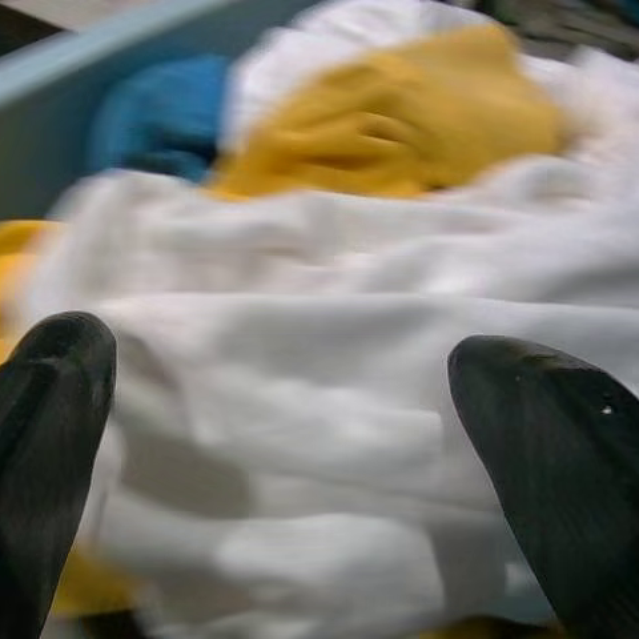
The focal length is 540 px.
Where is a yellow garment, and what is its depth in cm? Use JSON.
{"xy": [406, 120], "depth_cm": 16.4}
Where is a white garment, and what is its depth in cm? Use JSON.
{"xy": [300, 495], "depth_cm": 11.4}
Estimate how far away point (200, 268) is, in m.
0.138
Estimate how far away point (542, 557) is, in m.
0.078
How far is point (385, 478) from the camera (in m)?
0.113
